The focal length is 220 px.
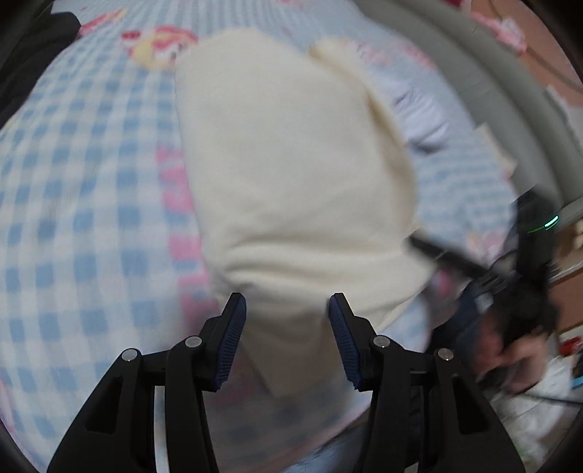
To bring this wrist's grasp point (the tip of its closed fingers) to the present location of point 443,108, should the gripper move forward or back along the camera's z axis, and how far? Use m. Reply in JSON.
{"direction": "forward", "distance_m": 0.324}

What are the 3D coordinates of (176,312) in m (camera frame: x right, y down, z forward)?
(-0.062, 0.040, 0.111)

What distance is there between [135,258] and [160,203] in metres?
0.038

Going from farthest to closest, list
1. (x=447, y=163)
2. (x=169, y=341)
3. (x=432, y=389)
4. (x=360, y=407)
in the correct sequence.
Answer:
1. (x=447, y=163)
2. (x=360, y=407)
3. (x=169, y=341)
4. (x=432, y=389)

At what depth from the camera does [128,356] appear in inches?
2.20

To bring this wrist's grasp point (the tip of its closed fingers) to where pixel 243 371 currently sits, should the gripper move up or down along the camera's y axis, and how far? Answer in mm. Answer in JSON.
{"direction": "down", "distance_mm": 44}

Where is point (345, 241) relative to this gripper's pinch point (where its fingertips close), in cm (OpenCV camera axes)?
(3.6, -3.5, 0.3)

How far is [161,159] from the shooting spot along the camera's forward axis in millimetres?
134

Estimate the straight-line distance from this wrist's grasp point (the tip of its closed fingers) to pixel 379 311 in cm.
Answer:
6.4

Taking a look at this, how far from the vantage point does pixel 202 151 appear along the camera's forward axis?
112 millimetres

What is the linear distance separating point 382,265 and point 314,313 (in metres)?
0.063

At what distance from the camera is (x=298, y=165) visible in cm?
12.3

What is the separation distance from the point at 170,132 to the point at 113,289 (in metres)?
0.126

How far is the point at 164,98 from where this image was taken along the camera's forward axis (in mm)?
159

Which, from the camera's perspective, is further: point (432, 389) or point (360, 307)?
point (360, 307)

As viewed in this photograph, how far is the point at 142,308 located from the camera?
102mm

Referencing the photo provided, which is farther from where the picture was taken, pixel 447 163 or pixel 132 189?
pixel 447 163

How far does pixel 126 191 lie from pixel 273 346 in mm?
129

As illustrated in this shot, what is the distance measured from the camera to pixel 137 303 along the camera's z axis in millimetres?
101

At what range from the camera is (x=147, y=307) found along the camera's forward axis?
104 millimetres

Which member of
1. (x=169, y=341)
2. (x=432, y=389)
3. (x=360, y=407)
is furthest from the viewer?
(x=360, y=407)

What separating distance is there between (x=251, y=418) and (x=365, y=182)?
0.174m

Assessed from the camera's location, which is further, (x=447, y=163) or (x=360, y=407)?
(x=447, y=163)

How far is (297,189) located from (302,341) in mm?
83

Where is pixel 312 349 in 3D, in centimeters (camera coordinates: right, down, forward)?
(1.4, 6.0, 11.3)

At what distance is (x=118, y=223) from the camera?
0.106m

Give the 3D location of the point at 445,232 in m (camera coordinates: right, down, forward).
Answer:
(0.235, -0.014, 0.271)
